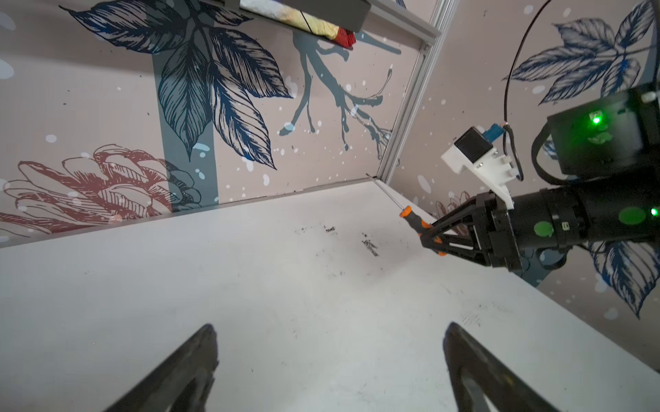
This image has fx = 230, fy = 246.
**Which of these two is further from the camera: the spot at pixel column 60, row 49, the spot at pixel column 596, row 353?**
spot at pixel column 596, row 353

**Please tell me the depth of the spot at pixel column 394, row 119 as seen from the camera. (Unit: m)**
0.758

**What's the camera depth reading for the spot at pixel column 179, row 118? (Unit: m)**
0.405

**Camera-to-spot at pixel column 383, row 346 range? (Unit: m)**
0.323

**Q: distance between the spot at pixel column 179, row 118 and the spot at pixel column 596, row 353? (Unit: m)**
0.827

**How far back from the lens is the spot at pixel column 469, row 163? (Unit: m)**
0.262

